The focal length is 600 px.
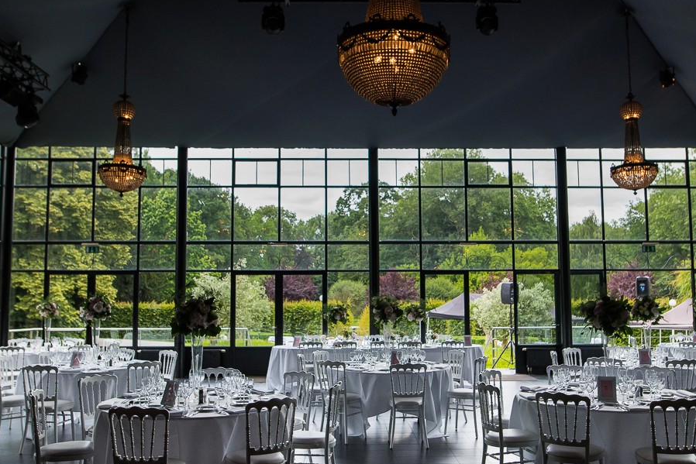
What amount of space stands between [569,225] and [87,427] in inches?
414

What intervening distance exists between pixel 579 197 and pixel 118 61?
33.2 feet

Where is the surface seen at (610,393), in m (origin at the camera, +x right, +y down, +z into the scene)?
(2.38, 1.46, 5.32)

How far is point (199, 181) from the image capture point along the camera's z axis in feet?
45.2

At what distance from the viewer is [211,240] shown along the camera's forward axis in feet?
44.8

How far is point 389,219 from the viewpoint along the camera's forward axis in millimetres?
13566

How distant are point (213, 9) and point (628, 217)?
9.85 m

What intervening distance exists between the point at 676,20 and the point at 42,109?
491 inches

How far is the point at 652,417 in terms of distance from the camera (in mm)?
4484

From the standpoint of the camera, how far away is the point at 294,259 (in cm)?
1370

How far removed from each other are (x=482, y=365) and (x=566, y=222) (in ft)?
20.2

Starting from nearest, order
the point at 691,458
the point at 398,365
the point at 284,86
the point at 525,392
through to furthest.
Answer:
the point at 691,458, the point at 525,392, the point at 398,365, the point at 284,86

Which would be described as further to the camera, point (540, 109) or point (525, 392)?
point (540, 109)

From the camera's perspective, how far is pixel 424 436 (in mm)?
7136

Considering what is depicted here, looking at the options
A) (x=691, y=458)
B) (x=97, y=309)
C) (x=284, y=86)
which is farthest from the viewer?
(x=284, y=86)

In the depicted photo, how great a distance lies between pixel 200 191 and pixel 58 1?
190 inches

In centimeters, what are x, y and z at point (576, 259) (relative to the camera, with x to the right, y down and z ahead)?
(517, 63, 1344)

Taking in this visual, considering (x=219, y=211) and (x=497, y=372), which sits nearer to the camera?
(x=497, y=372)

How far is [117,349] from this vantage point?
405 inches

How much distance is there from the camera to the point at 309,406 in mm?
6206

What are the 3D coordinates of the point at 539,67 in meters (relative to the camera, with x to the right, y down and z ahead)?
(3.77, -3.23, 11.86)

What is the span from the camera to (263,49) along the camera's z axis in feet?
38.5

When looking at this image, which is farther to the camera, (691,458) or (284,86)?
(284,86)
